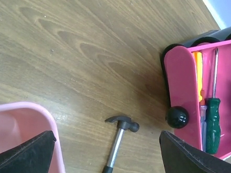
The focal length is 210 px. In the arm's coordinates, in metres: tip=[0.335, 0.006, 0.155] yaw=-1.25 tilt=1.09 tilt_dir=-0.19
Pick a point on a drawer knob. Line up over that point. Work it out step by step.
Drawer knob: at (176, 117)
Spot straight below the gripper: (33, 126)
Offset right in the image: about 0.139 m
Offset up in the image: about 0.009 m
Image right, in the arm's axes = (cos(yaw), sin(yaw)) = (cos(-1.25), sin(-1.25)) = (0.315, -0.949)
Image up, in the arm's axes = (-sin(yaw), cos(yaw)) = (0.949, 0.315)
Move = offset right * image right + offset up * image up = 0.139 * (0.315, -0.949) + 0.009 * (0.949, 0.315) = (0.052, -0.129) m
Target = tip + move = (0.335, 0.006) + (0.052, -0.129) = (0.387, -0.123) m
Length of the move = sqrt(0.052^2 + (-0.129)^2) = 0.139 m
Already lined up (within 0.02 m)? 0.139 >= 0.02, so no
